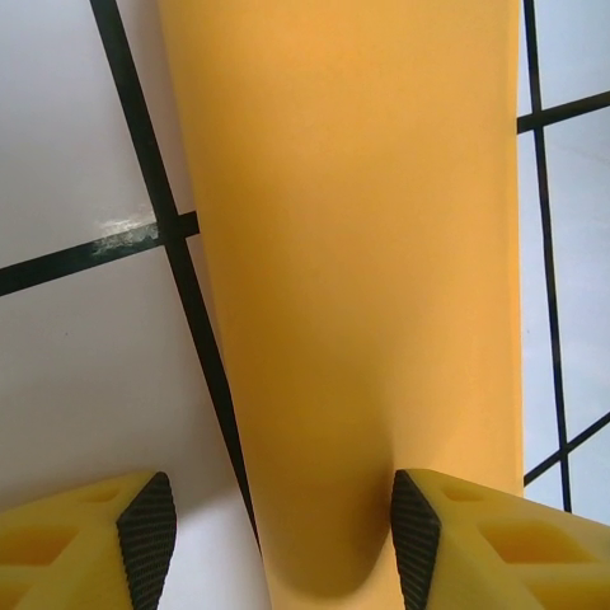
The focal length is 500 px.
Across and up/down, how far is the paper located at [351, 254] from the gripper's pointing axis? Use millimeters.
13 mm to the right, 39 mm up
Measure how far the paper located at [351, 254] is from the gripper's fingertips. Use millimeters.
46 mm
